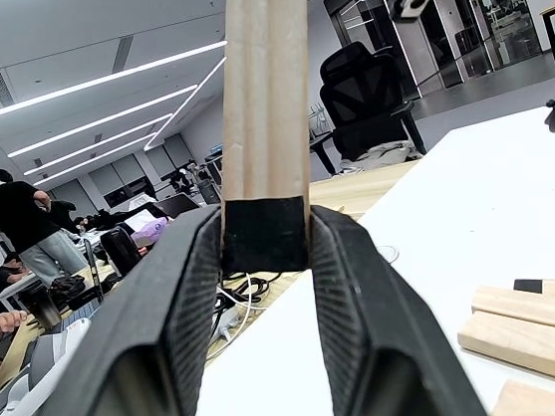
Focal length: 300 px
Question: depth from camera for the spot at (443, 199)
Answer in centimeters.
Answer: 59.2 centimeters

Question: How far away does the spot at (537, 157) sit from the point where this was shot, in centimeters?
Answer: 57.3 centimeters

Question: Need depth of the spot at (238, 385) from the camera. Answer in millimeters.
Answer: 397 millimeters

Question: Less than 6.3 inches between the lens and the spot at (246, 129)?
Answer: Yes

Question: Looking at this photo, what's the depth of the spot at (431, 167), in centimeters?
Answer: 76.8 centimeters

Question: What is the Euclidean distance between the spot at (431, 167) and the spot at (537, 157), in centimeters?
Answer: 21.7 centimeters

